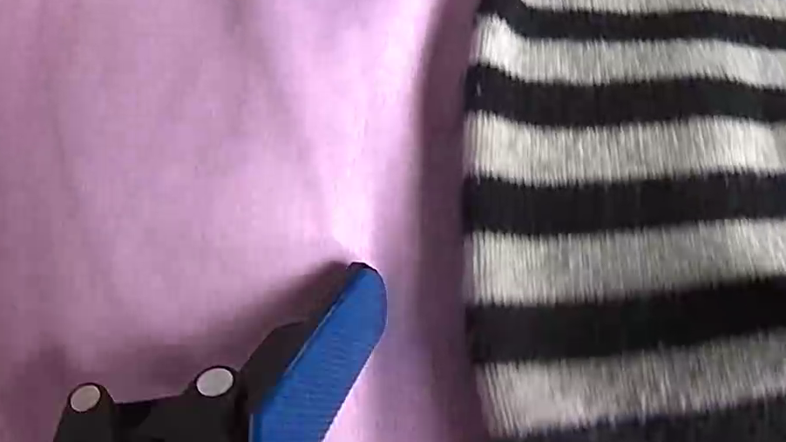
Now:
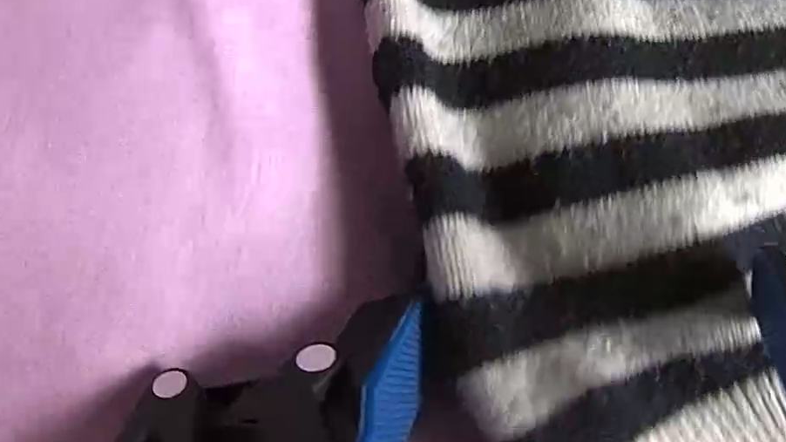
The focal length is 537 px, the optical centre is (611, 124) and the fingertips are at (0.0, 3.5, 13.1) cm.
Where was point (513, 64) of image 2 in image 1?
[628, 194]
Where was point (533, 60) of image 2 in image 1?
[649, 193]
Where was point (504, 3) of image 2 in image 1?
[623, 125]
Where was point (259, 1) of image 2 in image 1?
[359, 130]
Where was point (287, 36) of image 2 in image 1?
[387, 165]
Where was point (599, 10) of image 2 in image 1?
[720, 143]
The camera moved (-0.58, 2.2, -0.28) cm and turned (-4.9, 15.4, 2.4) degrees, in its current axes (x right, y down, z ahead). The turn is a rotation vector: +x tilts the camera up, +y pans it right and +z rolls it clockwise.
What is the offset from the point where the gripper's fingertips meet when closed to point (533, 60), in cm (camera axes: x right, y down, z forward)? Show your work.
In image 1: (649, 193)
Lens distortion: small
Without the rotation = (649, 193) rotated by (4.9, -15.4, -2.4) degrees = (505, 149)
Disparity in y = 149 - 60 = 89 px
Pixels from centre = 149 - 124 = 25 px
Depth = (focal length · move down - pixels from centre · move ahead) / disparity = (537 · 2.2 - 25 · (-0.28)) / 89 = (1181.4 - (-7)) / 89 = 1188.4 / 89 = 13.4 cm
Right of the camera = (x - centre x) · depth / focal length = (533 - 611) · 13.4 / 537 = -1.9 cm
Down from the camera = (y - centre y) · depth / focal length = (60 - 124) · 13.4 / 537 = -1.6 cm
From the fingertips = (right, down, depth) - fingertips = (-1.9, -1.6, 13.4) - (0.0, 3.5, 13.1) = (-1.9, -5.1, 0.3) cm
Would the fingertips close on that exact spot? no
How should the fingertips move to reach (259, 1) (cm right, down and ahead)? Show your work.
In image 1: (359, 130)
Lens distortion: too large to triangulate
Estimated depth ≈ 11.2 cm
Right of the camera ≈ -8.9 cm
Down from the camera ≈ -3.1 cm
From the fingertips = (right, down, depth) - fingertips = (-8.9, -3.1, 11.2) - (0.0, 3.5, 13.1) = (-8.9, -6.6, -1.9) cm
Would the fingertips close on that exact spot? no
